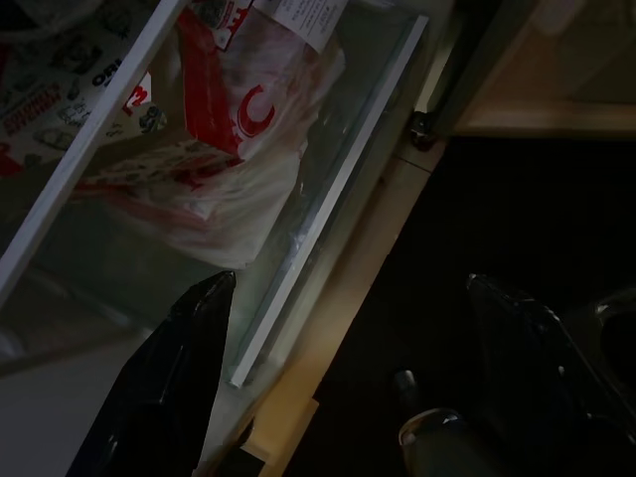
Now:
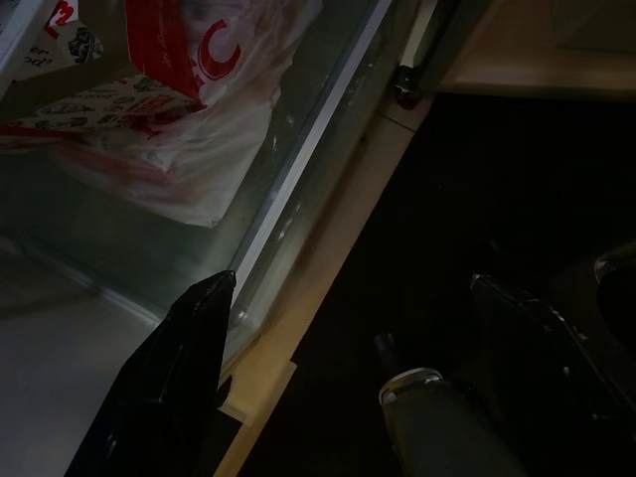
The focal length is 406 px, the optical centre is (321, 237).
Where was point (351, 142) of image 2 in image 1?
[370, 184]
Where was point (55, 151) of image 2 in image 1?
[106, 202]
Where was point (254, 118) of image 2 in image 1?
[285, 168]
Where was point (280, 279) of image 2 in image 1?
[304, 317]
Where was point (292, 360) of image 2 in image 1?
[314, 397]
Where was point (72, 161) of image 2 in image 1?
[121, 211]
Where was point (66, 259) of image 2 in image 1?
[107, 300]
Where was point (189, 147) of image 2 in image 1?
[227, 197]
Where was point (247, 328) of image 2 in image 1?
[272, 365]
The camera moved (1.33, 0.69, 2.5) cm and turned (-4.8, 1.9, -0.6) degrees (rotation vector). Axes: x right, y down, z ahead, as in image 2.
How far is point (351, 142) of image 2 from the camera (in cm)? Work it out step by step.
Match in image 1: (370, 184)
Lens distortion: small
With the camera's turn undone = (370, 184) rotated by (4.8, -1.9, 0.6) degrees = (358, 150)
Disparity in y = 150 - 142 = 8 px, too small to triangulate
Depth ~ 65.1 cm
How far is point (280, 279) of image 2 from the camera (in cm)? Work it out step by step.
Match in image 1: (304, 317)
Lens distortion: small
With the camera's turn undone = (304, 317) rotated by (4.8, -1.9, 0.6) degrees = (290, 282)
Disparity in x = 290 - 280 = 10 px
Pixels from centre = 290 - 321 = -31 px
Depth = (focal length * move right - pixels from centre * move ahead) / disparity = (406 * 1.33 - (-31) * 2.5) / 10 = (539.98 - (-77.5)) / 10 = 617.48 / 10 = 61.7 cm
